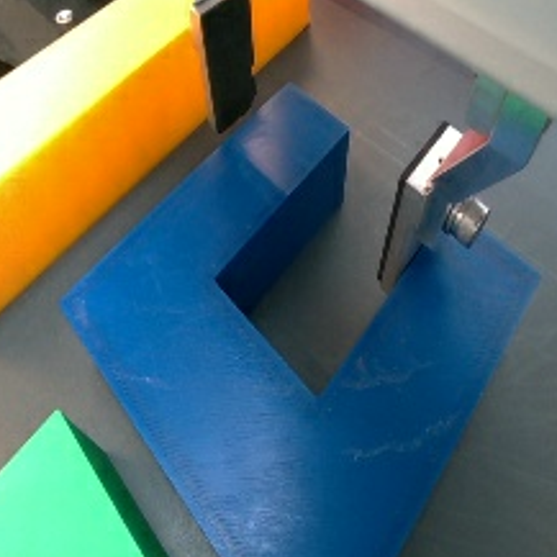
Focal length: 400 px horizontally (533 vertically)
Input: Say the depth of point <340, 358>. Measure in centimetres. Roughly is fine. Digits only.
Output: 14
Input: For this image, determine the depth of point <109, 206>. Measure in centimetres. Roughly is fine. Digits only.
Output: 17
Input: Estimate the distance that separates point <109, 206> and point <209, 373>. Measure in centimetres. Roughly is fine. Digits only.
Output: 9
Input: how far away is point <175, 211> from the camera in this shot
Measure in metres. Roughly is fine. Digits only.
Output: 0.13
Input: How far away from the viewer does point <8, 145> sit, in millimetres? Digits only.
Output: 136
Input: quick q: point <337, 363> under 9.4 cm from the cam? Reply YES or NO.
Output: NO
